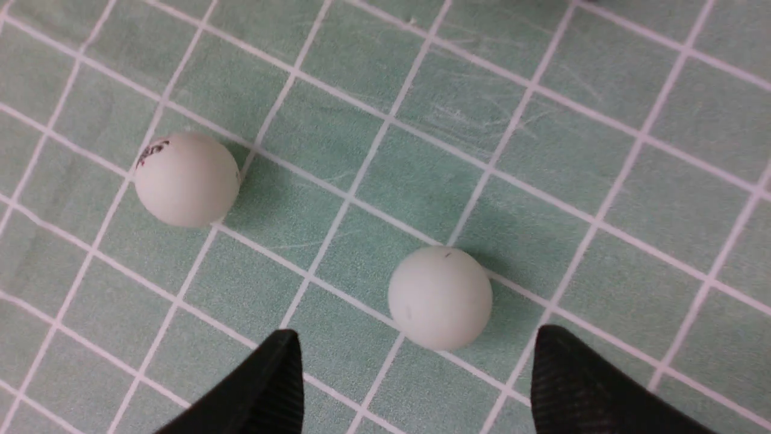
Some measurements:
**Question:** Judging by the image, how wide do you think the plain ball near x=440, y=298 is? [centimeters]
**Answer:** Somewhere near 3.9 centimeters.

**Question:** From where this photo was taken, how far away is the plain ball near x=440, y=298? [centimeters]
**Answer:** It's 19.8 centimeters away.

